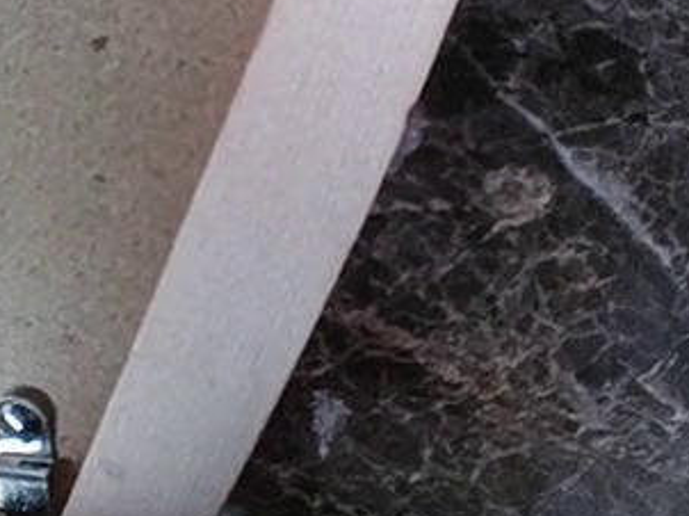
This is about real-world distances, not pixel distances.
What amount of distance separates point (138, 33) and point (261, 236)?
0.029 metres

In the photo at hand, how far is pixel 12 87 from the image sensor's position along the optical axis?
89mm

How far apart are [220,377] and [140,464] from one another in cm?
1.5

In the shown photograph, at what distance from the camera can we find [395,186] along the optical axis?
93 millimetres

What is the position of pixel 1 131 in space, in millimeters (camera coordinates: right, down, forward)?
(-43, -16, 90)

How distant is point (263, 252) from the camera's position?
0.086m

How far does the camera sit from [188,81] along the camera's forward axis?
89mm

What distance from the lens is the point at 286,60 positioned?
3.23 inches

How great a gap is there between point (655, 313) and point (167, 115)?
0.216ft

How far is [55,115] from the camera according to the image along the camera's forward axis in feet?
0.294

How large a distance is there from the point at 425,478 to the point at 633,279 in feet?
0.120

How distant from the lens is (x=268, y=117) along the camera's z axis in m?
0.083

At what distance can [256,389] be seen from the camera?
0.291 ft

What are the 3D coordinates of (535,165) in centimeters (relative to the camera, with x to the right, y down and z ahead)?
(2.3, -1.1, 9.2)

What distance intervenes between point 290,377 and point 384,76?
0.129 ft

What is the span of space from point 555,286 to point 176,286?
0.150 ft

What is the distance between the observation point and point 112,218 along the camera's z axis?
0.092 m

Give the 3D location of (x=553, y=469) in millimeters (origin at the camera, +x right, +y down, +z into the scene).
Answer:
(28, 28, 100)
